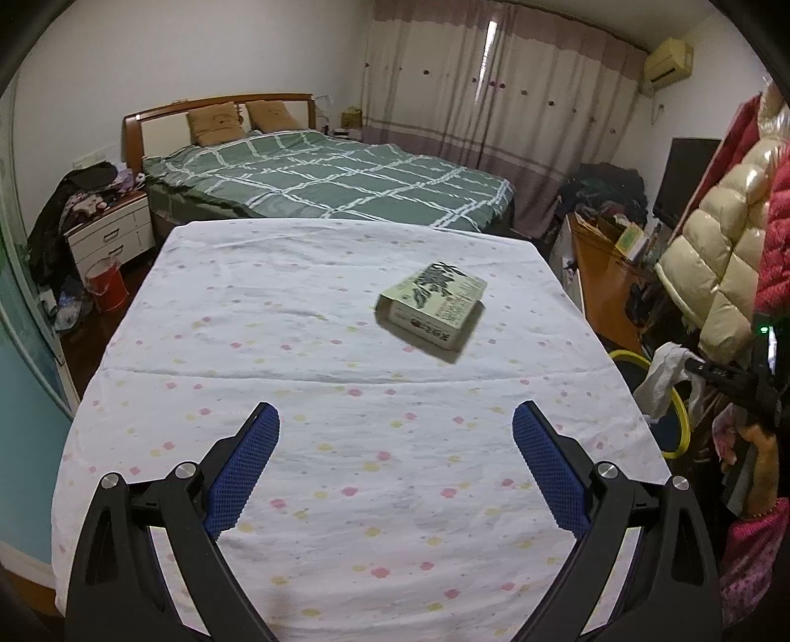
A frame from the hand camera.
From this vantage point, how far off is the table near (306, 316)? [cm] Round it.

~31 centimeters

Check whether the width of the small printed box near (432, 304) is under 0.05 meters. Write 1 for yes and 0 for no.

0

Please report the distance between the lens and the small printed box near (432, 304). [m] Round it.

~0.31 meters

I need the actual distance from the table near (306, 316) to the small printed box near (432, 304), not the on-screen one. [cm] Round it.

~13 centimeters

